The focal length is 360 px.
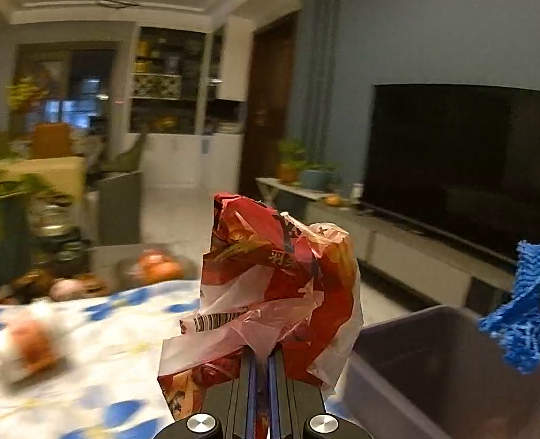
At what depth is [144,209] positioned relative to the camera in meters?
3.531

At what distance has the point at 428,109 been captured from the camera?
1820 millimetres

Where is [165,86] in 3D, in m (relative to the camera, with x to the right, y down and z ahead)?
(-1.453, -1.938, 4.606)

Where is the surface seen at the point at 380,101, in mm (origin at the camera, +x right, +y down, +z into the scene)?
(719, -796, 2157)

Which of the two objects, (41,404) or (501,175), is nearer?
(41,404)

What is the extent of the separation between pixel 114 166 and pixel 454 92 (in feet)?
10.919

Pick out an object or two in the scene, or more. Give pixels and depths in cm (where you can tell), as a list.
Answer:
- tipped paper cup [31, 347]: 27.3 cm
- blue net [526, 306]
- bin [428, 364]: 42.9 cm

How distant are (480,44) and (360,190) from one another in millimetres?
1303

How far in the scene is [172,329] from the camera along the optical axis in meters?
0.380

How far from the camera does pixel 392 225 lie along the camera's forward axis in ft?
6.763

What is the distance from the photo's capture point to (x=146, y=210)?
3.492 m

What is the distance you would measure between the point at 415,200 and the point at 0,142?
3.071 m

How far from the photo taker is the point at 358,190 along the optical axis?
2413 millimetres

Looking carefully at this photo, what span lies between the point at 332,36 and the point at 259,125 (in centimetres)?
158.1

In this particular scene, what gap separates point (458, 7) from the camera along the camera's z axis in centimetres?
165.4

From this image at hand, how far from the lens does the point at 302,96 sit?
129.66 inches

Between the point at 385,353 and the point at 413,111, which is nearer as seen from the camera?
the point at 385,353

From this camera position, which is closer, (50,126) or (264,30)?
(50,126)
